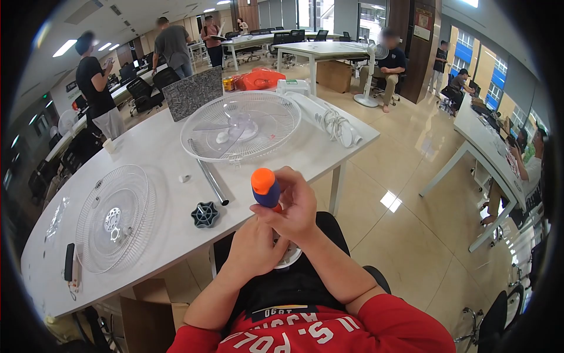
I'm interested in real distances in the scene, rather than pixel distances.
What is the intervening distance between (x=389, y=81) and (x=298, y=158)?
2.605m

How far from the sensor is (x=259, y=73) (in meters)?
0.912

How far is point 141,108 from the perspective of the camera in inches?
85.20

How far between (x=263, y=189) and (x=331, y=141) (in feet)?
1.576

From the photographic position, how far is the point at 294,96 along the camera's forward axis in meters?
0.709

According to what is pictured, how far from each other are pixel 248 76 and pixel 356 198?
116.1 cm

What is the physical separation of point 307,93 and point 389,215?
1141 millimetres

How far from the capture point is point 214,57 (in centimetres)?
419.7

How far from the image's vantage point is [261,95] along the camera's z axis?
2.548 ft

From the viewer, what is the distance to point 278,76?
3.119 ft

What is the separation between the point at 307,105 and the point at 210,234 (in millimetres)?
574

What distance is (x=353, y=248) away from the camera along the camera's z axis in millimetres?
1097

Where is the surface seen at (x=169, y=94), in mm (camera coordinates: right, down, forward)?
(-502, -375, 642)

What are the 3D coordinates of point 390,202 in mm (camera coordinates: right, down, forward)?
(939, 209, 1323)

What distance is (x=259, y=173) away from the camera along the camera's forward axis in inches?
7.78

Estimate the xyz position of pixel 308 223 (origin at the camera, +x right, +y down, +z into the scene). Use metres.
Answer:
(0.042, 0.067, 0.259)

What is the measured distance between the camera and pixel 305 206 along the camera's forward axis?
0.811 ft

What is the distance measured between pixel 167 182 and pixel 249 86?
2.231ft
